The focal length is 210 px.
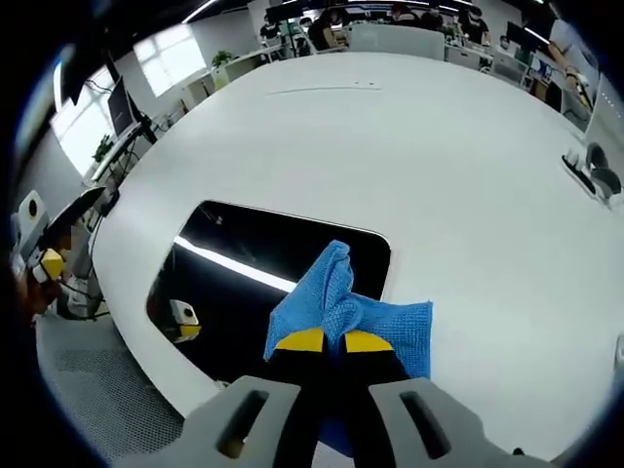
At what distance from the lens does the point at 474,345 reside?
101 millimetres

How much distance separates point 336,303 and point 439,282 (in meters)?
0.085

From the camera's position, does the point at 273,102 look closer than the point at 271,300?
No

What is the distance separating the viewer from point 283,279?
15.3cm

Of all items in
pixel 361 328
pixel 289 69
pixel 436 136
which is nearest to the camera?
pixel 361 328

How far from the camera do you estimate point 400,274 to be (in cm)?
14.1

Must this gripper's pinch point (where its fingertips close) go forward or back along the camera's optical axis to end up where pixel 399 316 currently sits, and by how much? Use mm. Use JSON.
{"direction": "back", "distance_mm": 35}

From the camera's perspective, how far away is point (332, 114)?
0.291 metres

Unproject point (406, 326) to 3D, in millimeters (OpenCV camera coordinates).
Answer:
(42, 45, 90)

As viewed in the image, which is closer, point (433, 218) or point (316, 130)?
point (433, 218)

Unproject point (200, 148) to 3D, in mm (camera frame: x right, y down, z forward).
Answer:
(-244, -174, 330)

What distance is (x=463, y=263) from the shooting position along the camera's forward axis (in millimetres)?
135

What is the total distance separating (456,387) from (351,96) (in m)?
0.451

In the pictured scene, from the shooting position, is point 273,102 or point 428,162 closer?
point 428,162

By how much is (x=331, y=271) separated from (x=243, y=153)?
0.813 ft

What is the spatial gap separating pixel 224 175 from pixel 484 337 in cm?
33.3

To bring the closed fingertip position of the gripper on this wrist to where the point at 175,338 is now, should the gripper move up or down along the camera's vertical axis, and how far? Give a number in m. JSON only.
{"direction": "down", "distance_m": 0.041}

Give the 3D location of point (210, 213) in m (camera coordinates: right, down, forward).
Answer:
(-0.129, -0.026, 0.211)

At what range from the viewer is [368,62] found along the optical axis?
1.693 ft

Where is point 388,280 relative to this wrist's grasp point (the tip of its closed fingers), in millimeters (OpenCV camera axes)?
(37, -23, 13)

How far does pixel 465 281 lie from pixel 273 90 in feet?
1.954

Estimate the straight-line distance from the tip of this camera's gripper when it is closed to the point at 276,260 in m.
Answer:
0.069

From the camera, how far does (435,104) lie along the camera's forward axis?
0.923 ft

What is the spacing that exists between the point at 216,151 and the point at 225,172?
0.281ft

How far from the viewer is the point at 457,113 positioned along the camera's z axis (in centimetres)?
26.0

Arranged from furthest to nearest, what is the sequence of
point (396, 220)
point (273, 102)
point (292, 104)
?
point (273, 102) > point (292, 104) > point (396, 220)

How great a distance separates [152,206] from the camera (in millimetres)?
267
